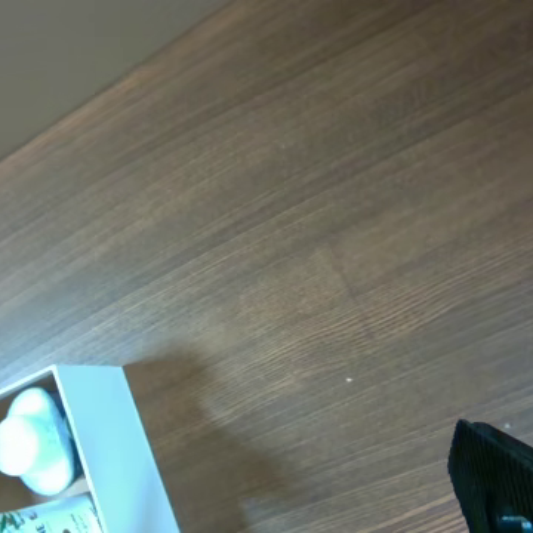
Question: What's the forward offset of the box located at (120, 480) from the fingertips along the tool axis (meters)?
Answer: 0.194 m

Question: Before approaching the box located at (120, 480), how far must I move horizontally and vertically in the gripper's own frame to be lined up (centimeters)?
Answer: left: 8.8 cm, then down: 23.3 cm

